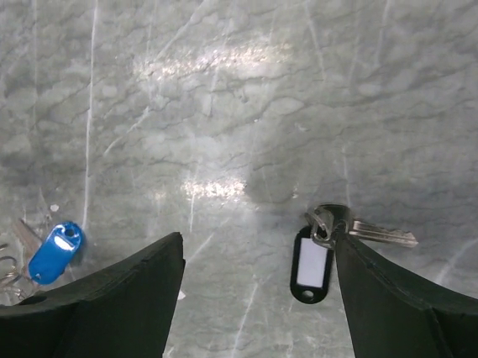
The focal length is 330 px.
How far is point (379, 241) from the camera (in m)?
0.169
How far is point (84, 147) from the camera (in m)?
0.204
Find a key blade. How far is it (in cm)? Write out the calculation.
Position in the image: (365, 231)
Opposite edges: (352, 228), (418, 242)
Span in the image = √((418 − 352)² + (242 − 228)²) = 67 px
Real span ≈ 3.3 cm
Depth = focal length × real span ÷ span in the image = 330 × 3.3 ÷ 67 = 16.3 cm
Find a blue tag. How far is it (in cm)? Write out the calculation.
Position in the image: (48, 264)
Opposite edges: (42, 243), (69, 262)
Span in the image = √((69 − 42)² + (262 − 243)²) = 33 px
Real span ≈ 2.1 cm
Depth = focal length × real span ÷ span in the image = 330 × 2.1 ÷ 33 = 21.0 cm
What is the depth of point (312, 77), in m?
0.155
